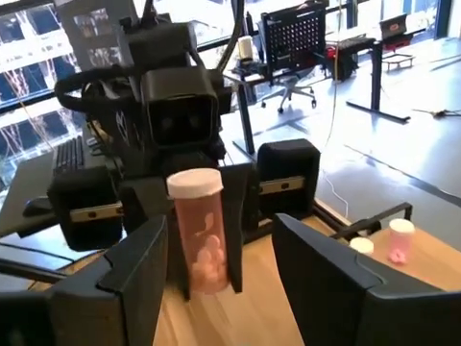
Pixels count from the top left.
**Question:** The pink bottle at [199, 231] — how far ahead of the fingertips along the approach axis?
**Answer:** 3.9 centimetres

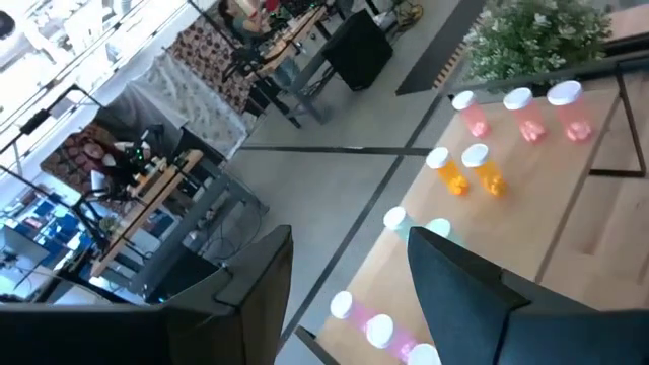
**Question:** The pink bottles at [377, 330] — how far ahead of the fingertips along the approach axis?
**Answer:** 12.5 centimetres

